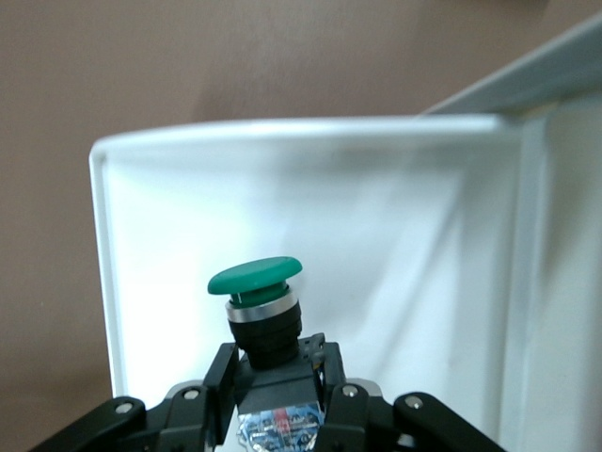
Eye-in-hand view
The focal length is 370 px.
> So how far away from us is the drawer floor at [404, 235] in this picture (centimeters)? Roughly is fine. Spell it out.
Nineteen centimetres.
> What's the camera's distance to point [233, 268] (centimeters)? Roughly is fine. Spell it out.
Fifteen centimetres.
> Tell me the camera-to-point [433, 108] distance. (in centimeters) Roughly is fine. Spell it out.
Twenty-six centimetres.
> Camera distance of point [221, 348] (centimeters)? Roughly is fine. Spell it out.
Fifteen centimetres.
